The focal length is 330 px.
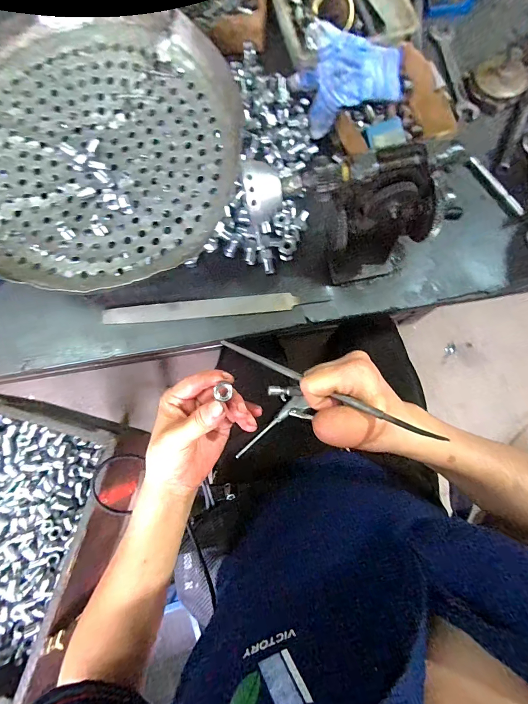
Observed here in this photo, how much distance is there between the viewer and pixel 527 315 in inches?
38.56

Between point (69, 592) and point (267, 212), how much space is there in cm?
53.1

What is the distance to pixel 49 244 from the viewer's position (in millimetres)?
413

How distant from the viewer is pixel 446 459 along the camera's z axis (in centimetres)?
27.5

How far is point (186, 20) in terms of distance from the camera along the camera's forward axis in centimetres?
41.7

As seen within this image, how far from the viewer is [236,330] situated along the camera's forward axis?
1.521ft

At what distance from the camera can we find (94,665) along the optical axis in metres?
0.268

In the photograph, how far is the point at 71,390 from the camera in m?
0.935

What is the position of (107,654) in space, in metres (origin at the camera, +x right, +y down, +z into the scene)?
(-0.129, 0.249, 0.274)

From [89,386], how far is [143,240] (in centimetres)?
69.3

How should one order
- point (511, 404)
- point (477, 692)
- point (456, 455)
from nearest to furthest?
point (477, 692) → point (456, 455) → point (511, 404)

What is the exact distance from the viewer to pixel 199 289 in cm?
46.5

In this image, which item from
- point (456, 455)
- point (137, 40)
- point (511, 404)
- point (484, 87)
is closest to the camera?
point (456, 455)

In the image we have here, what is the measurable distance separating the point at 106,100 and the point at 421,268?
48.3cm

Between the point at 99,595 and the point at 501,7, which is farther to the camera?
the point at 501,7

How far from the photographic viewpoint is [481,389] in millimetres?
1050

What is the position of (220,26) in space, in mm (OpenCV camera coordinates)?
(-64, -485, 495)

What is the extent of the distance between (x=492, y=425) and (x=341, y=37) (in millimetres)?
1083

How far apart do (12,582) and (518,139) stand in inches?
36.96

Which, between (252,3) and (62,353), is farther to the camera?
(252,3)

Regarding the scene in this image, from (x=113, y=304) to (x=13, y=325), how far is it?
5.18 inches

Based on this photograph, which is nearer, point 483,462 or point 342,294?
point 483,462

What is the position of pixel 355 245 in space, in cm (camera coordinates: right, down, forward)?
(12.2, -14.2, 44.3)
